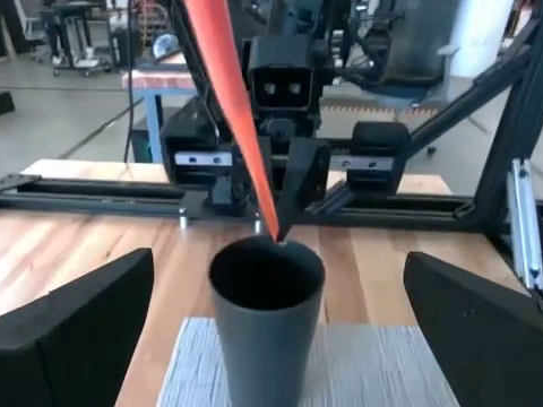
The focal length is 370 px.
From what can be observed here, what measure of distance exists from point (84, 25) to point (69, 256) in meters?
5.441

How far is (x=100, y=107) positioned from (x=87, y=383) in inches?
173.02

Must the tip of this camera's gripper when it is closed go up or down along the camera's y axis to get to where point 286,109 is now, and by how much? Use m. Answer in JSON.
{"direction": "up", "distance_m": 0.094}

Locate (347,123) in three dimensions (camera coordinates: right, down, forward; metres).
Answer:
(0.676, -0.712, 3.312)

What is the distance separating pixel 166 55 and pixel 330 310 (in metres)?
1.781

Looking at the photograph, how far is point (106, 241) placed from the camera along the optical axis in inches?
18.92

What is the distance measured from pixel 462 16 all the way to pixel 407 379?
12.307 ft

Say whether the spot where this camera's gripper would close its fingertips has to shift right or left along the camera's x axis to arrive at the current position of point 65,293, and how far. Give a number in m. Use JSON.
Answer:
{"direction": "left", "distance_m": 0.047}

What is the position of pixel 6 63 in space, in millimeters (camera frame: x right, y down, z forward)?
(-3808, -2007, 5041)

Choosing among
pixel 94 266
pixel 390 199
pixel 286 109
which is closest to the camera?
pixel 286 109

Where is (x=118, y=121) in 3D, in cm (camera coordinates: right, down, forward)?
(-149.0, -79.7, 348.6)

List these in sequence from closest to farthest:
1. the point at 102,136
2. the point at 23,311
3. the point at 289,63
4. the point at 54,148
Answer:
the point at 23,311 → the point at 289,63 → the point at 54,148 → the point at 102,136

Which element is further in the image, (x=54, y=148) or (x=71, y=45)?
(x=71, y=45)

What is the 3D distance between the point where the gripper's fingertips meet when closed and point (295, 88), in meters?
0.193

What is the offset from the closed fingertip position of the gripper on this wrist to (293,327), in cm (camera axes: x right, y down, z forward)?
(0.8, 5.4, 11.0)

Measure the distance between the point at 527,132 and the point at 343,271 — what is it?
27.3 cm

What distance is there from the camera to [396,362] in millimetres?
333

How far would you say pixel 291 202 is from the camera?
246 mm

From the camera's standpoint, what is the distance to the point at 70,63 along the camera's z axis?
187.69 inches

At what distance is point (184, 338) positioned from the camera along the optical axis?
1.141ft

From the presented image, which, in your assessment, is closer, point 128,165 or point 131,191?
point 131,191

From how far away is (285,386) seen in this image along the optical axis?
0.843 ft

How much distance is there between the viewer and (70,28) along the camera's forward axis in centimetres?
472.7

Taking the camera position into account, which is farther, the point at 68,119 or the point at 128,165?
the point at 68,119

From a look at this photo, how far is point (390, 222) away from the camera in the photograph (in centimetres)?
52.2

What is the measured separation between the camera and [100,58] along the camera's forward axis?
4.824 m

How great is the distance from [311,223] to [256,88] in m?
0.290
